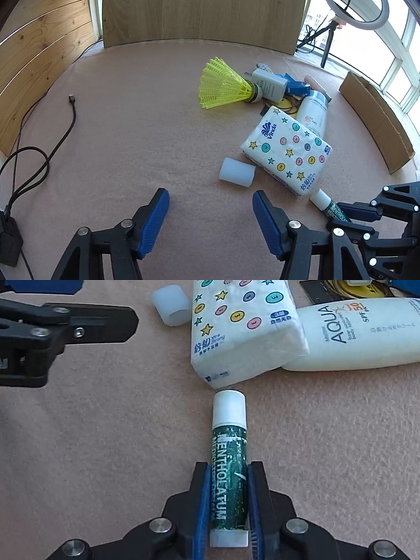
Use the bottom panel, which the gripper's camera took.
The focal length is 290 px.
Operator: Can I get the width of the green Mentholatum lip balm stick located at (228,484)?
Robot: 15 millimeters
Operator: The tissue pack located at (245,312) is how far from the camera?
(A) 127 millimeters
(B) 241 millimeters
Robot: A
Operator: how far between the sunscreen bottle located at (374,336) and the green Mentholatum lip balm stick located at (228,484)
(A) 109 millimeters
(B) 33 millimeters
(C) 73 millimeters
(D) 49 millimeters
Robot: A
